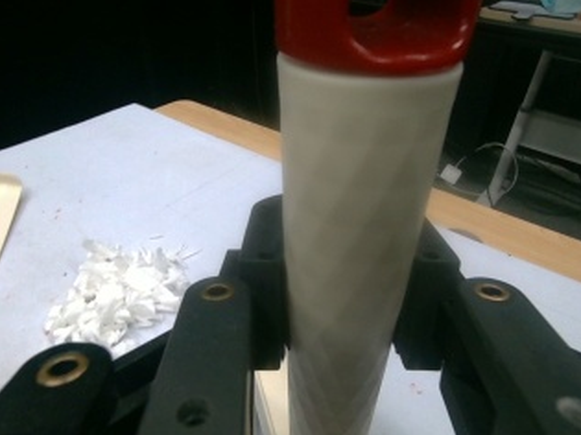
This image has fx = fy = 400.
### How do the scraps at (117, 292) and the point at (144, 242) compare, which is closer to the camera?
the scraps at (117, 292)

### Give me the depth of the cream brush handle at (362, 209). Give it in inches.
around 2.3 in

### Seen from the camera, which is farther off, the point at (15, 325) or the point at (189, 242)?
the point at (189, 242)

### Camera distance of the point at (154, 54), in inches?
around 52.2 in

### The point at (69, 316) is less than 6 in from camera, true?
no

